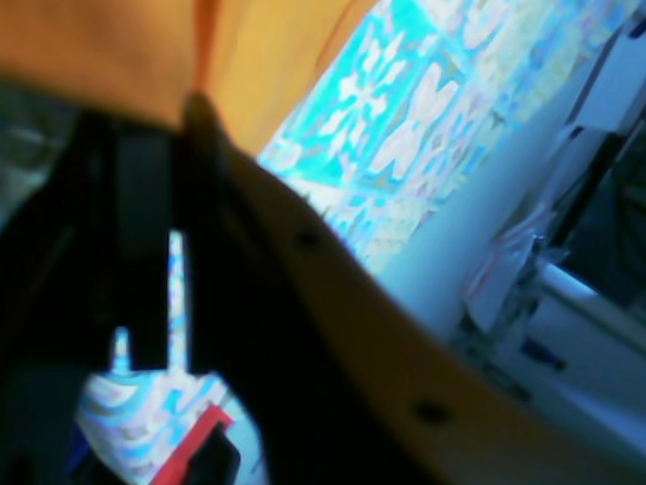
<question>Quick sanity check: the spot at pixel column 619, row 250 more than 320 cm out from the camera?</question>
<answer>No.</answer>
